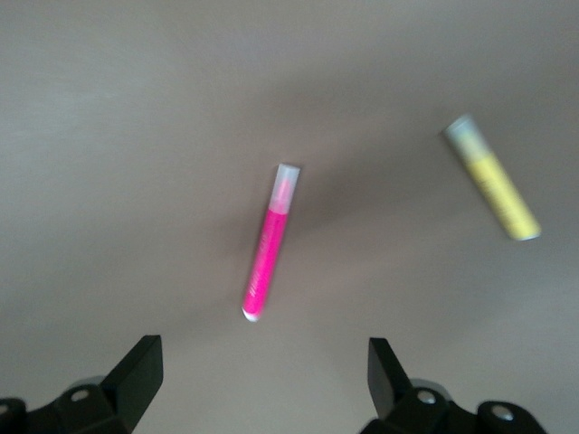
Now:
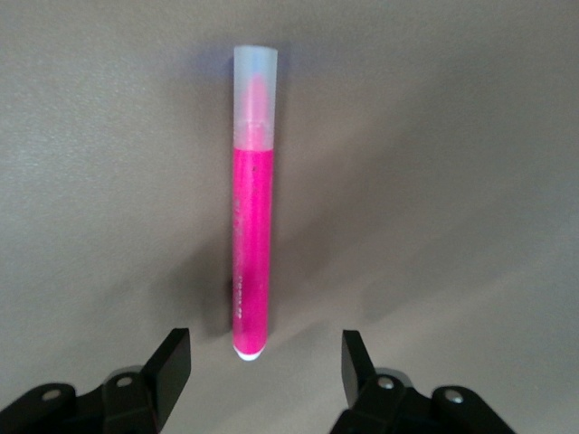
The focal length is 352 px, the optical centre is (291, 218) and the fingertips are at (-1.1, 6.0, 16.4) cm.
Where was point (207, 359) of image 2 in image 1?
[222, 312]
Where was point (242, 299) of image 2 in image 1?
[255, 285]
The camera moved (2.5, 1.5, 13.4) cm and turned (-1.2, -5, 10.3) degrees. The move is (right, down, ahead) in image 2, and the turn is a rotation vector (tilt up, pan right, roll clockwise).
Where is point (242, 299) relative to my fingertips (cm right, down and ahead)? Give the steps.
Same point in image 1: (255, 285)
Lens distortion: small
Without the rotation = (255, 285) rotated by (1.2, 5, -10.3) degrees = (298, 280)
Disparity in x = 298 - 242 = 56 px
Pixels from centre = 298 - 291 = 7 px
Depth = (focal length * move right - pixels from centre * move ahead) / disparity = (352 * 2.5 - 7 * 13.4) / 56 = (880 - 93.8) / 56 = 786.2 / 56 = 14.0 cm
Right of the camera = (x - centre x) * depth / focal length = (242 - 291) * 14.0 / 352 = -1.9 cm
Down from the camera = (y - centre y) * depth / focal length = (299 - 218) * 14.0 / 352 = 3.2 cm
From the fingertips = (right, down, depth) - fingertips = (-1.9, 3.2, 14.0) - (-1.1, 6.0, 16.4) = (-0.8, -2.8, -2.4) cm
Between the fingers? no
